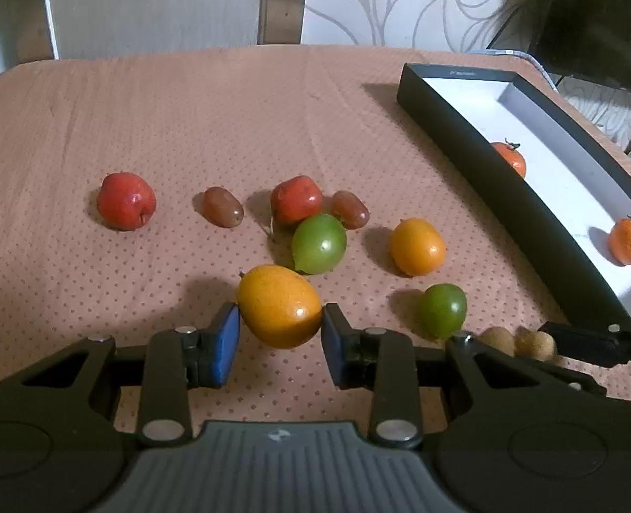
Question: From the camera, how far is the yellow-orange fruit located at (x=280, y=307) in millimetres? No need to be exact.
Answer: 145 millimeters

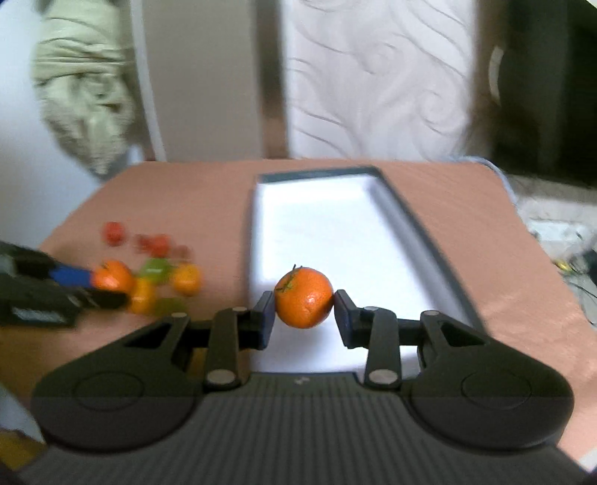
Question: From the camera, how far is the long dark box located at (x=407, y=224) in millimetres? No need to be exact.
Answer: 307 millimeters

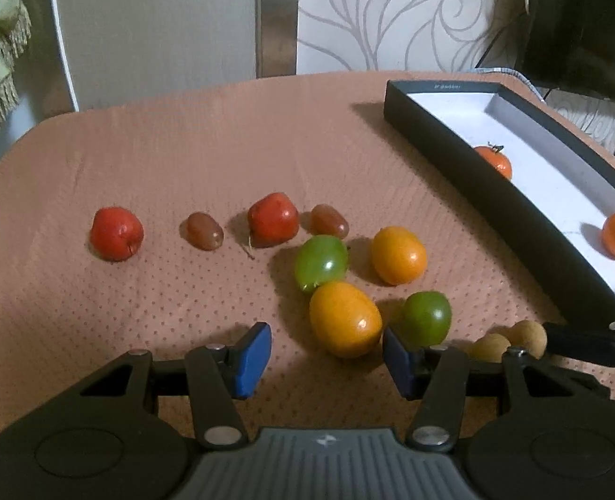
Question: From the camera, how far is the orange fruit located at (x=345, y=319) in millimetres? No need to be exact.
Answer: 153 millimeters

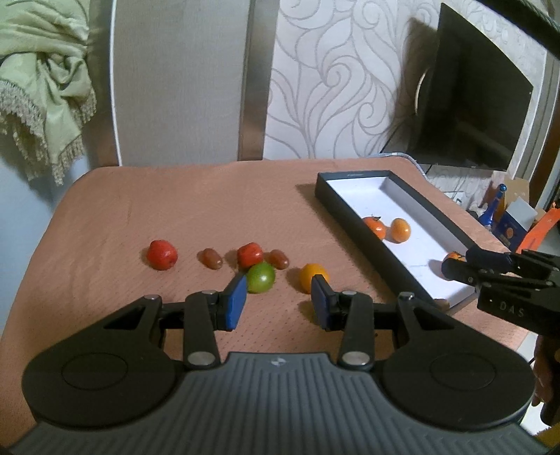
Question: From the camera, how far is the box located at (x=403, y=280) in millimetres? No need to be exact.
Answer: 269 millimeters

